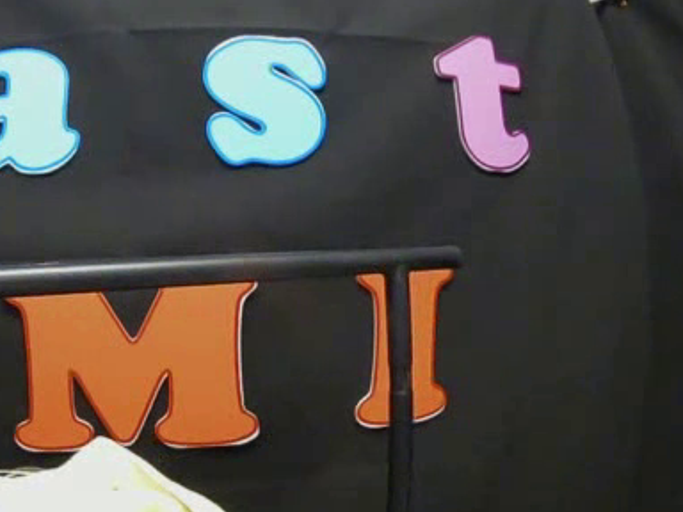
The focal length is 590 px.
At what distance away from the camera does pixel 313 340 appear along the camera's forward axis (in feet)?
2.87

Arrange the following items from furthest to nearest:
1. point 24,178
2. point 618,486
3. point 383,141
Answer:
point 618,486
point 383,141
point 24,178

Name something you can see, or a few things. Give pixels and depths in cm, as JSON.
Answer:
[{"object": "upright post", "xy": [401, 440], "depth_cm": 42.3}]

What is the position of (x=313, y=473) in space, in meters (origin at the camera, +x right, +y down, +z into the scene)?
(-0.030, 0.401, 0.863)

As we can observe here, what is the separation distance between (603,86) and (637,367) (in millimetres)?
696

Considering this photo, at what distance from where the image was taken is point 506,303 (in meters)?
0.99

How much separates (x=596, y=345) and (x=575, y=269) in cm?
18.1

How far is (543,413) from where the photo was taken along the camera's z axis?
100.9 centimetres

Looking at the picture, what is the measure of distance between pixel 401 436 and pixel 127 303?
1.699ft

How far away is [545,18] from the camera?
1.13m

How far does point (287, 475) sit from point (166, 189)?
0.55 m

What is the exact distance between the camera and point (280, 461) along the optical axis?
2.773 ft

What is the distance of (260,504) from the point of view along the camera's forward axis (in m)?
0.83

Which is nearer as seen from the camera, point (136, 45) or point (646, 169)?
point (136, 45)

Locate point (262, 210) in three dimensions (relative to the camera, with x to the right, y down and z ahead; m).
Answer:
(-0.120, -0.080, 0.862)

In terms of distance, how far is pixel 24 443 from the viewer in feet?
2.34

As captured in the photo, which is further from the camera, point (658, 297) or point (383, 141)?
point (658, 297)

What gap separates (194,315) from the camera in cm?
81.0
